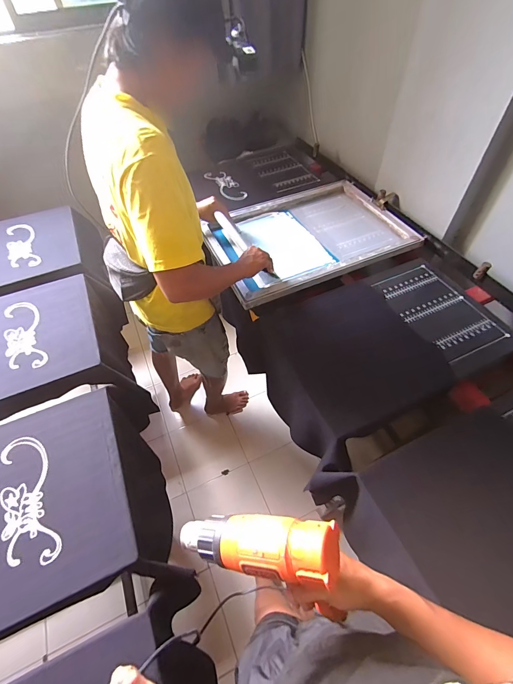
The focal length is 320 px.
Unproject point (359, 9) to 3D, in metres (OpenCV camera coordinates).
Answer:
(0.380, -1.228, 1.190)

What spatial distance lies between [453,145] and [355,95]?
618 millimetres

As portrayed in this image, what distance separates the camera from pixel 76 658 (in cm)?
51.5

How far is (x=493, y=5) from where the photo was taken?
0.775 m

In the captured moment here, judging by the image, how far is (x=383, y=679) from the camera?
1.086 feet

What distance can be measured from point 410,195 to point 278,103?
103.3 centimetres

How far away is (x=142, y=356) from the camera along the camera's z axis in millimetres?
2034

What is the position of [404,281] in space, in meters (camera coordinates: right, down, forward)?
(0.474, -0.195, 1.031)

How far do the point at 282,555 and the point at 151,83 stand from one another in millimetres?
1959

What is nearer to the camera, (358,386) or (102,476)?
(102,476)

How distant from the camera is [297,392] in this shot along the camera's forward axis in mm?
857

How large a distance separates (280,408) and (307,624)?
0.566 m

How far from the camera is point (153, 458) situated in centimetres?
100.2

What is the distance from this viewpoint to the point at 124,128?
0.742m

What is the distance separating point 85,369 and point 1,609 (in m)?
0.505

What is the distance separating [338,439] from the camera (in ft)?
2.410

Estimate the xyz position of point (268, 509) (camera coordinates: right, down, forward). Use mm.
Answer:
(58, 773, 1486)

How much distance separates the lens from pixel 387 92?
1.176 m

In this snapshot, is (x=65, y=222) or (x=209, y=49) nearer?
(x=65, y=222)

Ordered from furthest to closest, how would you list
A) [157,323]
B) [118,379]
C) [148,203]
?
[157,323] > [118,379] > [148,203]

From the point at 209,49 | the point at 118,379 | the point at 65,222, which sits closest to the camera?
the point at 118,379

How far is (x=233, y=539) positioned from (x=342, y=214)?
1227 mm

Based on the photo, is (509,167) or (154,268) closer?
(154,268)
